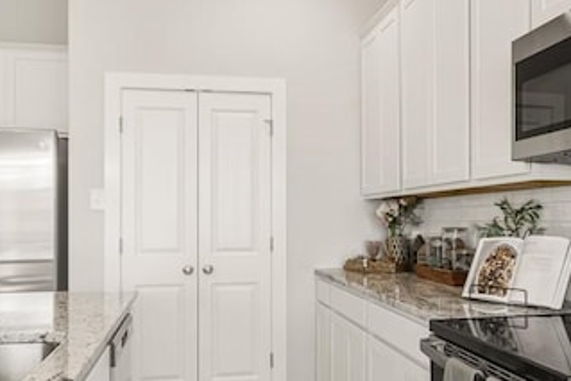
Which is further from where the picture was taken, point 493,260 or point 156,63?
point 156,63

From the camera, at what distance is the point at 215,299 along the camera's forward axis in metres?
4.10

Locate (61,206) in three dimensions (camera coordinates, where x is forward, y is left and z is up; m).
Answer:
(4.28, 1.41, -0.10)

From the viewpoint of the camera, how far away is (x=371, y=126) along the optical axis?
3950 millimetres

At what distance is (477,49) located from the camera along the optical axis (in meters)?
2.51

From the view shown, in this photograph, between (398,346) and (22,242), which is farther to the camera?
(22,242)

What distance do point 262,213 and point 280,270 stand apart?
378mm

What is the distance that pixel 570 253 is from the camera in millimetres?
2235

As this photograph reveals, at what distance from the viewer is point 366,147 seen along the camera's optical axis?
13.4 feet

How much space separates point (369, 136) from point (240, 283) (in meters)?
1.21

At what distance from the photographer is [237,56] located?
4.19 m

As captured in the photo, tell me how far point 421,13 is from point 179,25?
1672 millimetres

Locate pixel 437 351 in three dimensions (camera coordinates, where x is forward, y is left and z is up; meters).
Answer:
(1.89, -0.45, -0.47)

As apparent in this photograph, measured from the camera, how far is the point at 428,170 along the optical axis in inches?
118

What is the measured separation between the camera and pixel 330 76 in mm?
4267

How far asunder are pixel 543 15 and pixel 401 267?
2068 millimetres

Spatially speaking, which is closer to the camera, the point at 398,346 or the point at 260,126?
the point at 398,346

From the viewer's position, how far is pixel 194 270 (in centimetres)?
408

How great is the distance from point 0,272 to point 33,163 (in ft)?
2.18

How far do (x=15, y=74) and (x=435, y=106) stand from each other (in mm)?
3002

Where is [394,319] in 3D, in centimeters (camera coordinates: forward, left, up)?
(253, -43, -50)
